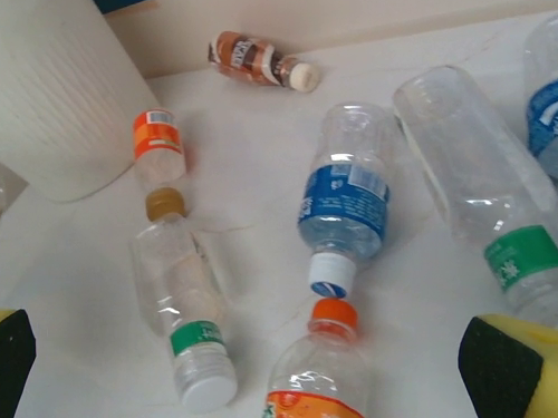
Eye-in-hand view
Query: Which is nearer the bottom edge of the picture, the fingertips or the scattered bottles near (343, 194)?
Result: the fingertips
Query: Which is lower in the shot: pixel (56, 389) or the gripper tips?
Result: pixel (56, 389)
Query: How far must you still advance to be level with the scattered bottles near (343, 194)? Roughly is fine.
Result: approximately 0.20 m
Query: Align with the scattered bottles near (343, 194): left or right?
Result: right
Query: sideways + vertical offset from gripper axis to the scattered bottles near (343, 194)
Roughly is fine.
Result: 0.07 m right, 0.08 m down
